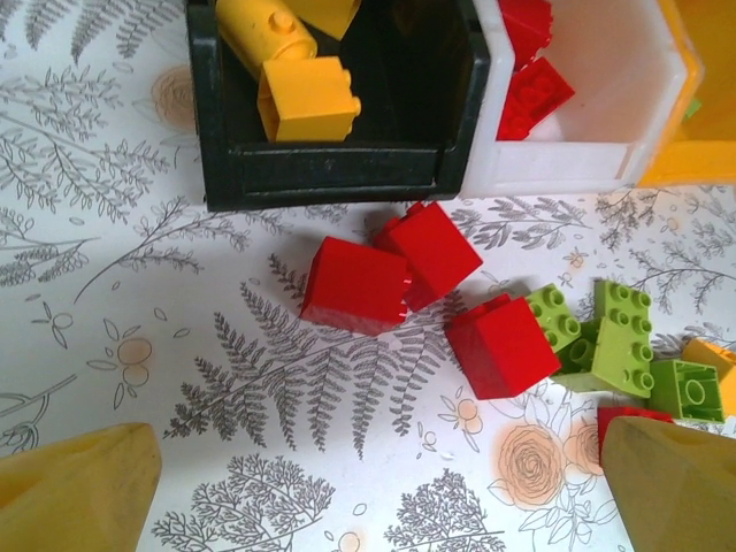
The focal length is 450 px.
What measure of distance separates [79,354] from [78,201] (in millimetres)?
68

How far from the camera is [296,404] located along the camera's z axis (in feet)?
0.654

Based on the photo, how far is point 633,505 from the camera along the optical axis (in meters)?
0.085

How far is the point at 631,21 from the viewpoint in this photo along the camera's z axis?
0.810 feet

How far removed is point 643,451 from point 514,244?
19.2 cm

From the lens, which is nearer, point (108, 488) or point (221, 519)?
point (108, 488)

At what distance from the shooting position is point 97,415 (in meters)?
0.175

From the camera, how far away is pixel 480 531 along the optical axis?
0.207m

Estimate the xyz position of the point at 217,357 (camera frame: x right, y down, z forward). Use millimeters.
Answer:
(-67, 35, 195)

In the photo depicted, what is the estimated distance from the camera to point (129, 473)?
0.084m

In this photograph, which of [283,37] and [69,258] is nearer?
[69,258]

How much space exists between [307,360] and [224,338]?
0.038 m

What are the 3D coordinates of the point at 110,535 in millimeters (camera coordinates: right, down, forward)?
(-46, 46, 79)

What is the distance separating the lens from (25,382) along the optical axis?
0.562 feet

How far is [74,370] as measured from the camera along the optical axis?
177 mm

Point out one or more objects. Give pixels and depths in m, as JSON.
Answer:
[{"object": "black bin", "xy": [334, 174], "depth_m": 0.199}, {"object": "white bin", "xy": [576, 154], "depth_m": 0.239}]

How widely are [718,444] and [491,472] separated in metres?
0.157

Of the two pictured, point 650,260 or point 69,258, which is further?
point 650,260
